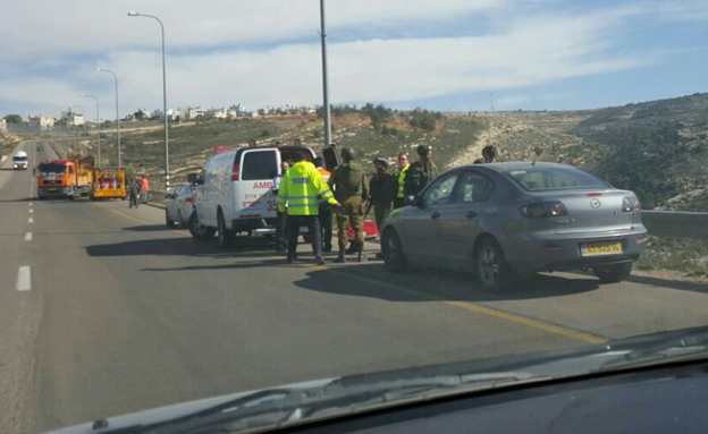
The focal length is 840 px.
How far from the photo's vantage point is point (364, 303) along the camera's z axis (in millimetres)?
9586

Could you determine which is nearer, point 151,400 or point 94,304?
point 151,400

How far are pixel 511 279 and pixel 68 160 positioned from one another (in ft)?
159

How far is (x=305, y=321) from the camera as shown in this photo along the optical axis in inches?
340

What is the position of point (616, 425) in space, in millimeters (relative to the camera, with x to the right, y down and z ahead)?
(795, 632, 2555)

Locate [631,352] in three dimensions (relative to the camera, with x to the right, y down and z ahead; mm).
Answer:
(1115, 547, 3393)

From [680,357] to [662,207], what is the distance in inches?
496

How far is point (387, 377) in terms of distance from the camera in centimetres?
329

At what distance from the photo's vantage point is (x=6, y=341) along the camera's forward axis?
26.9 ft

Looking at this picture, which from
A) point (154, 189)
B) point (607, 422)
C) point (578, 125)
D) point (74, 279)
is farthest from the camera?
point (154, 189)

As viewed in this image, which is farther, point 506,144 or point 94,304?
point 506,144

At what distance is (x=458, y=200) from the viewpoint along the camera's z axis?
1059cm

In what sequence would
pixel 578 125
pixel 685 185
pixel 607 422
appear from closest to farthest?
pixel 607 422, pixel 685 185, pixel 578 125

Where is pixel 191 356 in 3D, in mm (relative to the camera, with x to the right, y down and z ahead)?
(-1391, 1193, 7211)

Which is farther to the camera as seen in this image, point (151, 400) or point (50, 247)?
point (50, 247)

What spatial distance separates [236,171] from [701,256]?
27.1ft

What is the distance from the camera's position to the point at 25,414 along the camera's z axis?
5.63 meters

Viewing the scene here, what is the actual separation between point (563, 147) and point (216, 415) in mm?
24441

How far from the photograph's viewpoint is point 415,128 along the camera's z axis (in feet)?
160

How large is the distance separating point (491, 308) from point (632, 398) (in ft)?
19.9

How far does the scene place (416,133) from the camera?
47.3 meters

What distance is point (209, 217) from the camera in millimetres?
17859

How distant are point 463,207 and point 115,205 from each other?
34499 mm
